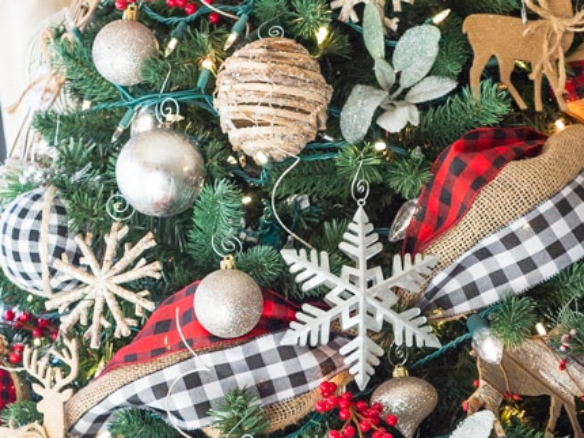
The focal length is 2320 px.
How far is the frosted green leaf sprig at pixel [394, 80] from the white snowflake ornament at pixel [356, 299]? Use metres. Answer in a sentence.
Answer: The frosted green leaf sprig at pixel [394, 80] and the white snowflake ornament at pixel [356, 299] are 0.20 m apart.
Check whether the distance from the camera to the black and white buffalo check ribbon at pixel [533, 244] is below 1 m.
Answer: No
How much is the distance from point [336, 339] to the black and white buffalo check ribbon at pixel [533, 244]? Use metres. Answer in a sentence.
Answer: A straight line from point [336, 339] to the black and white buffalo check ribbon at pixel [533, 244] would be 0.19 m long.
